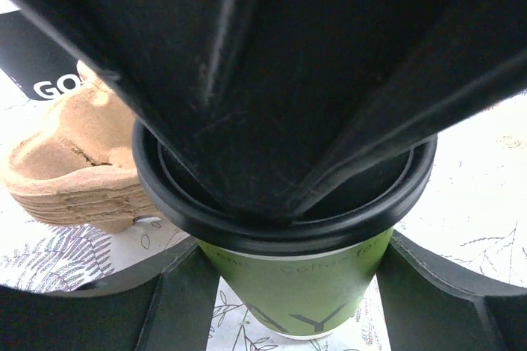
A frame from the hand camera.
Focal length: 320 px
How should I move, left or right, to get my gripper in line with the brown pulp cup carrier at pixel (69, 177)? Left
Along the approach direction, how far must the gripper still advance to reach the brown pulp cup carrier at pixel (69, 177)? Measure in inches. 0.5 inches
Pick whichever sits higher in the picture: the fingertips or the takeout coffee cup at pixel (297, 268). The fingertips
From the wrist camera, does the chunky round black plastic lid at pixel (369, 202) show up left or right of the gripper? Right
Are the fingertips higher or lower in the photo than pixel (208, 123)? Lower
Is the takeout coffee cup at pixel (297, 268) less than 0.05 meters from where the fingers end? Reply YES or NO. NO
